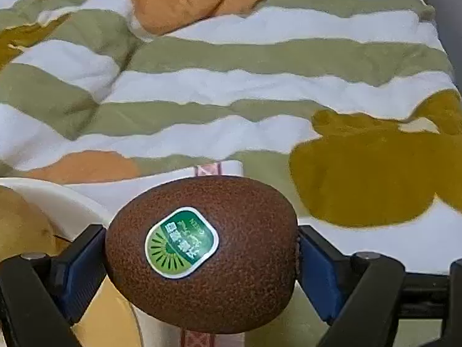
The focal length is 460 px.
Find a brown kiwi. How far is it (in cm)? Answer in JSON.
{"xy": [237, 289], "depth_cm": 10.9}
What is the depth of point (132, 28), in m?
0.67
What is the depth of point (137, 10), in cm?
67.7
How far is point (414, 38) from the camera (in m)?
0.61
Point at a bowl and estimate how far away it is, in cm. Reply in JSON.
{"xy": [110, 333], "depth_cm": 20.9}
